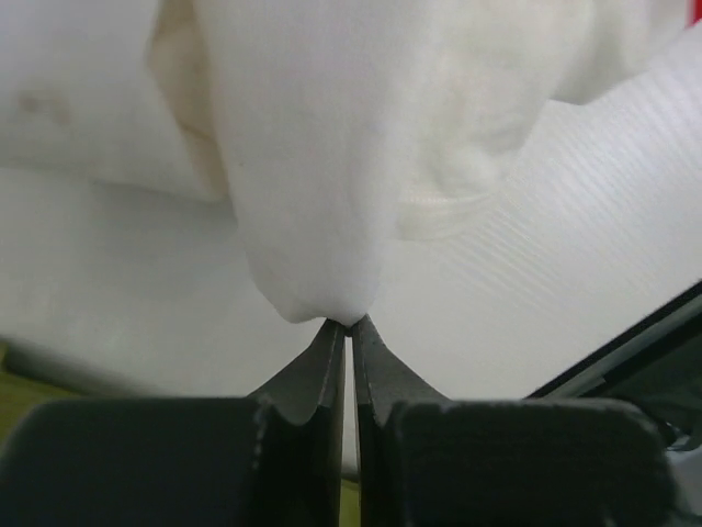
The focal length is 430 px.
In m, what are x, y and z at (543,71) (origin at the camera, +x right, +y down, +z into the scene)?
(0.053, -0.055, 0.119)

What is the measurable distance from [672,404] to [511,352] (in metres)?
0.130

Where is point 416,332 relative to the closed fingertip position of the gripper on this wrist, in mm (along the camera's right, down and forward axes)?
(34, 14, 70)

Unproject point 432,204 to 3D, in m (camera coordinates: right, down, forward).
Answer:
(0.028, -0.023, 0.152)

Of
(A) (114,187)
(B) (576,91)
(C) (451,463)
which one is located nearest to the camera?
(C) (451,463)

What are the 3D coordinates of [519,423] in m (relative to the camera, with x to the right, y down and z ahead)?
(0.013, 0.012, 0.032)

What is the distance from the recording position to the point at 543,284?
0.674ft

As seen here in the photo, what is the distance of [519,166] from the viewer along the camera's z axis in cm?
16.5

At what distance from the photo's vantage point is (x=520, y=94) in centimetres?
12.3

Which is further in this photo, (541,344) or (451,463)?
(541,344)

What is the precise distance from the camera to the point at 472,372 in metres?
0.245

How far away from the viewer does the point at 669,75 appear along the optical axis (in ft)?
0.484

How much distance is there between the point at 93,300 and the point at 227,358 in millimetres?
68

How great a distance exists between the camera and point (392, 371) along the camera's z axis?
92mm

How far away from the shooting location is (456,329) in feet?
0.724

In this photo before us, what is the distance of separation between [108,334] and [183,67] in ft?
0.474

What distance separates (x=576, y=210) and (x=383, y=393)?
0.465 ft

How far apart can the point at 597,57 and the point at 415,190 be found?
0.063 metres

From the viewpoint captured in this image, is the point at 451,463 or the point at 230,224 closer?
the point at 451,463

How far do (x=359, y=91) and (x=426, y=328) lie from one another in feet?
0.463

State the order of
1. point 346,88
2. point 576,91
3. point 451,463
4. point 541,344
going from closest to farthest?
1. point 451,463
2. point 346,88
3. point 576,91
4. point 541,344

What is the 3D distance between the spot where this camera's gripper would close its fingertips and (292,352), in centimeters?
8.3

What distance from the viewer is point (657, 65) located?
145 millimetres

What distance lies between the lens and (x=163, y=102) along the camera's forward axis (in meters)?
0.119

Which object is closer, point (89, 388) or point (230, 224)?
point (230, 224)

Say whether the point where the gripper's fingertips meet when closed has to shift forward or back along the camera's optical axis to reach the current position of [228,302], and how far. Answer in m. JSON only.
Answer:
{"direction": "forward", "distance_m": 0.049}

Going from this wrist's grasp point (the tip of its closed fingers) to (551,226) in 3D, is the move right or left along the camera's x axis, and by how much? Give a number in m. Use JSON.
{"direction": "right", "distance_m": 0.087}
